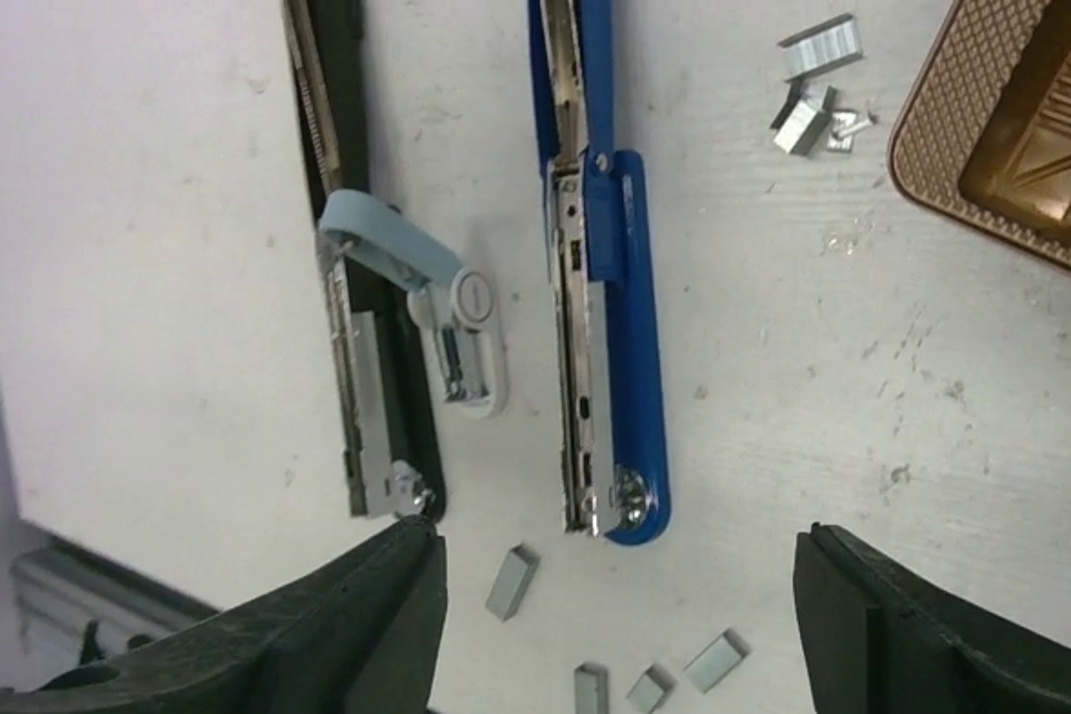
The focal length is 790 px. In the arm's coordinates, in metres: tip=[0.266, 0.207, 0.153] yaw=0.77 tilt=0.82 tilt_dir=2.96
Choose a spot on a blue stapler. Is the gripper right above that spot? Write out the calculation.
Blue stapler: pixel (593, 173)
Spot straight below the gripper: (852, 404)
Offset right in the image ≈ -0.089 m
Offset up in the image ≈ 0.078 m
Image right, in the arm's axes = (cos(yaw), sin(yaw)) = (cos(0.77), sin(0.77)) = (0.718, 0.696)
Image up, in the arm's axes = (-sin(yaw), cos(yaw)) = (-0.696, 0.718)
Move = offset right × image right + offset up × image up = -0.089 × (0.718, 0.696) + 0.078 × (-0.696, 0.718) = (-0.118, -0.006) m
Target = tip + move = (0.266, 0.207) + (-0.118, -0.006) = (0.148, 0.201) m
Length of the move = √((-0.118)² + (-0.006)²) = 0.118 m
Lined up (within 0.02 m)? 0.118 ≥ 0.02, so no
